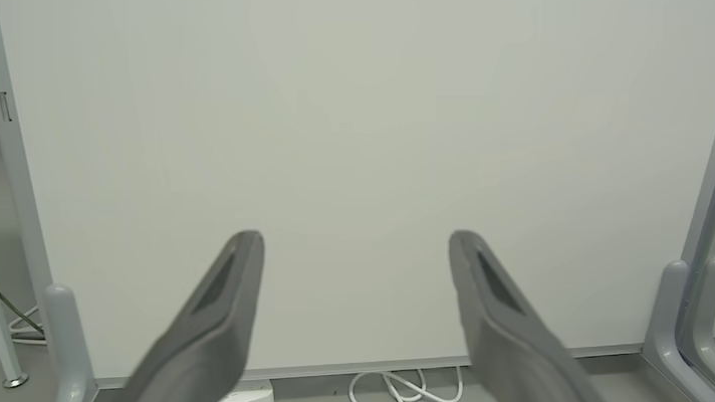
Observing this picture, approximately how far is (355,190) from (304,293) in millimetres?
180

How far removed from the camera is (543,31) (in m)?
0.634

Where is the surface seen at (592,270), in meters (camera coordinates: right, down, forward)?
(0.380, 0.113, 0.773)

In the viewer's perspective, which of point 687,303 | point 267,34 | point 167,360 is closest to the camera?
point 167,360

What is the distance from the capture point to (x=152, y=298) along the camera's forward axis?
0.716 metres

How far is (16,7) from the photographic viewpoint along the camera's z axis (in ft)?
1.871

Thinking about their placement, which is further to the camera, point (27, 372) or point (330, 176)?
point (27, 372)

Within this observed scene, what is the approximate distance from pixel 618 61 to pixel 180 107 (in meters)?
0.585

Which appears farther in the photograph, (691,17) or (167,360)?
(691,17)

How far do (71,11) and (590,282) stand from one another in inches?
32.40

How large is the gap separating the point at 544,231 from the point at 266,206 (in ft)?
1.370

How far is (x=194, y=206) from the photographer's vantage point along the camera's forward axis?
67.4 cm

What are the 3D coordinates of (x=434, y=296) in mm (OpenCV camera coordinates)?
(121, 150, 760)

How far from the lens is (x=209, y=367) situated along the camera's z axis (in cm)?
7.7

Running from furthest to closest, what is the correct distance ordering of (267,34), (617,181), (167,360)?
(617,181), (267,34), (167,360)

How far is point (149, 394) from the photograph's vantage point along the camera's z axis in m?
0.067

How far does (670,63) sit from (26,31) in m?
0.830

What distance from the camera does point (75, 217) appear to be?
26.16 inches

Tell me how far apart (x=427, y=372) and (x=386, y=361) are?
0.427ft

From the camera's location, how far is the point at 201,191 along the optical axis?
0.667m

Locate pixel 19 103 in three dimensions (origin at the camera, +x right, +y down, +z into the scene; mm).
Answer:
(-416, -121, 608)

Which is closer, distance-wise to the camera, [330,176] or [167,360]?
[167,360]

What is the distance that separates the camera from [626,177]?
719mm
